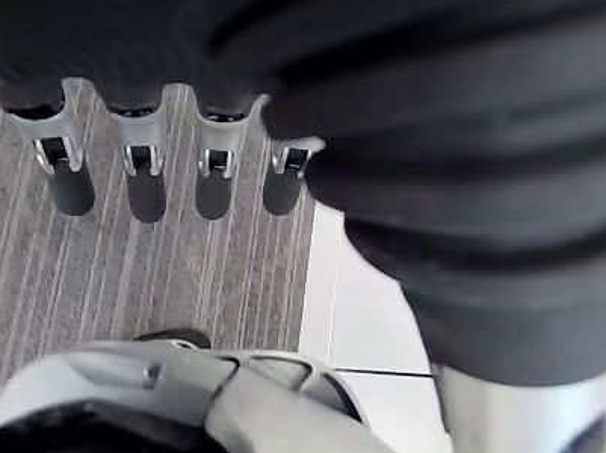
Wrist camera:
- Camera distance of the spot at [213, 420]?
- 0.076 metres
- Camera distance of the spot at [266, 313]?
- 0.628 metres
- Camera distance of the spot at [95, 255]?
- 0.534 metres
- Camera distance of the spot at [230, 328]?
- 0.600 metres
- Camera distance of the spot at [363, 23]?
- 0.054 metres
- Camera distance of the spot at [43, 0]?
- 0.067 metres
